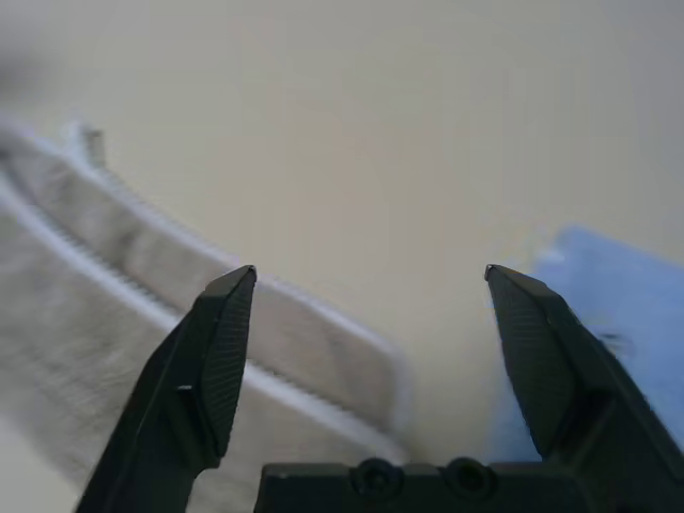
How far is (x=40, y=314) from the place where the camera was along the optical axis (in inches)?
10.28

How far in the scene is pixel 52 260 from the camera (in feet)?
0.89

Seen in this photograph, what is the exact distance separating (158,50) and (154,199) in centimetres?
12.3

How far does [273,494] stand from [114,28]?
372 mm

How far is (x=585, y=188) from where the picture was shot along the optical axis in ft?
0.86

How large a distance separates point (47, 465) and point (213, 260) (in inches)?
5.92

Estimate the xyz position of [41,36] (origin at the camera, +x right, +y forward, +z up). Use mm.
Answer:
(-226, 319, 168)

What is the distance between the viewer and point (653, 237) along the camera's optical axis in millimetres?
248

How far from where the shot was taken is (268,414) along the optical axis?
0.25 metres

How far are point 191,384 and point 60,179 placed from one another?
267mm

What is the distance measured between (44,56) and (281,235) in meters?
0.23

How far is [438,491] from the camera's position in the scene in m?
0.06

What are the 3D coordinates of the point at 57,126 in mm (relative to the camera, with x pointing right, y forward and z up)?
(-197, 293, 91)

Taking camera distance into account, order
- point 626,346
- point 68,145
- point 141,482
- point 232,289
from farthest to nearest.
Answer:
point 68,145 → point 626,346 → point 232,289 → point 141,482

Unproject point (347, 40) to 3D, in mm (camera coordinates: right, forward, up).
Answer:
(9, 319, 165)

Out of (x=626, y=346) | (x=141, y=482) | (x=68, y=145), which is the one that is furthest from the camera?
(x=68, y=145)

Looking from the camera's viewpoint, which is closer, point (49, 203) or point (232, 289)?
point (232, 289)

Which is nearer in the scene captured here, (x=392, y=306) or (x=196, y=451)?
(x=196, y=451)

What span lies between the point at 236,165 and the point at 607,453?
26.6 centimetres

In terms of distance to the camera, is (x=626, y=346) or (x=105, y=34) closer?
(x=626, y=346)

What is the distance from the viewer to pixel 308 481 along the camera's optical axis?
6.4 centimetres

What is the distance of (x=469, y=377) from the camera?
0.23 m

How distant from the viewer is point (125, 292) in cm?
26.5
